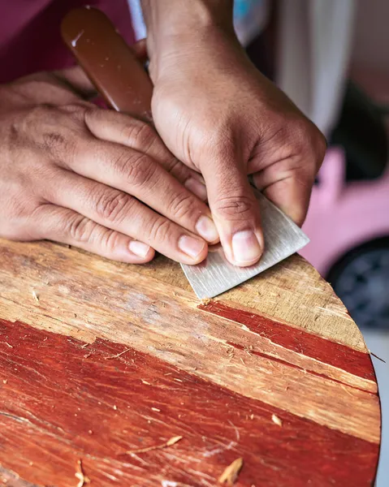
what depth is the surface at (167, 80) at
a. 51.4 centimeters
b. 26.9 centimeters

a.

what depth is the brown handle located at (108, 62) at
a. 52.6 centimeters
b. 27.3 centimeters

a.

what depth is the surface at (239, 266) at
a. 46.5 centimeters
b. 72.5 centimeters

a.

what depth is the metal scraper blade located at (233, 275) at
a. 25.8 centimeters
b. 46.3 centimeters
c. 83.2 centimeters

b.

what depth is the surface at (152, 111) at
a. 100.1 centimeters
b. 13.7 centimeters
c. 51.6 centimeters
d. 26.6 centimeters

c.

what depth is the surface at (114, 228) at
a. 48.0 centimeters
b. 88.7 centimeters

a.

